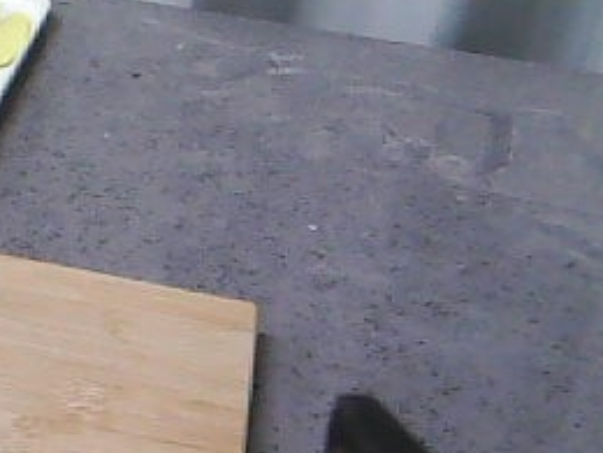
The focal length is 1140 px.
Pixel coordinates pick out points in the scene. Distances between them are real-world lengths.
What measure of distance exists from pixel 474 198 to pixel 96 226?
193 mm

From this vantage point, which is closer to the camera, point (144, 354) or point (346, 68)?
point (144, 354)

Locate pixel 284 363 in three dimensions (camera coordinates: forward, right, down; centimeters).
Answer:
(43.3, -0.7, 5.1)

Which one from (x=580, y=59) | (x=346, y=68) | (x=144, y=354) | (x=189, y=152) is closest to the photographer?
(x=144, y=354)

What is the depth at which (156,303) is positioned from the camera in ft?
1.38

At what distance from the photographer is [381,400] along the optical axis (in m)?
0.43

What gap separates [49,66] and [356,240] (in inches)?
8.25

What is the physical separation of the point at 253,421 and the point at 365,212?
168mm

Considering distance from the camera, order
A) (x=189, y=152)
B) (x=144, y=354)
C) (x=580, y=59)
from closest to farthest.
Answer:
(x=144, y=354) < (x=189, y=152) < (x=580, y=59)

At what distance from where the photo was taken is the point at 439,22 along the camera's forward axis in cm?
75.3

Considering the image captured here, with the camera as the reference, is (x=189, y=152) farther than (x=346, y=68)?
No

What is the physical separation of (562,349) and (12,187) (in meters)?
0.24

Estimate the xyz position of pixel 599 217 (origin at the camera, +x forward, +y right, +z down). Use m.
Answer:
(0.583, 0.142, -0.005)

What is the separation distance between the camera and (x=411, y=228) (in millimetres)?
540

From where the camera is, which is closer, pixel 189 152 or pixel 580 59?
pixel 189 152

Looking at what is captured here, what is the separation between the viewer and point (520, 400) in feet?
1.46

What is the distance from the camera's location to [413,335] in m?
0.47

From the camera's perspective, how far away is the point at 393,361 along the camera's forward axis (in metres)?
0.45

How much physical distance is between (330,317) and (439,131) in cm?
20.2

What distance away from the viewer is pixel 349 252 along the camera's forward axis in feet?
1.68

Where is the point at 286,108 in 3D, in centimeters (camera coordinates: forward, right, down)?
(62.8, -0.8, -6.5)

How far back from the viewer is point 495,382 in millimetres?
453

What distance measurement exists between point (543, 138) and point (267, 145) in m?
0.16
